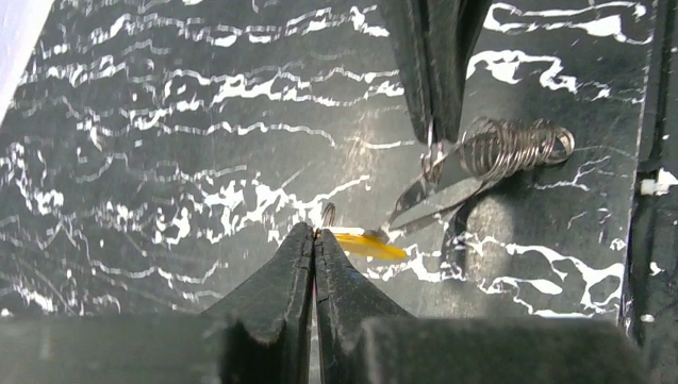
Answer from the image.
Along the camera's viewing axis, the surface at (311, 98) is 14.5 in out.
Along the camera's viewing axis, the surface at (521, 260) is 10.6 in out.
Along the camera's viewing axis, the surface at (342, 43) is 14.6 in out.
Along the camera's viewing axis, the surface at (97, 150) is 18.7 in out.
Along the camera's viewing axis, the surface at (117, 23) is 20.8 in out.
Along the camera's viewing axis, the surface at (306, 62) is 15.1 in out.
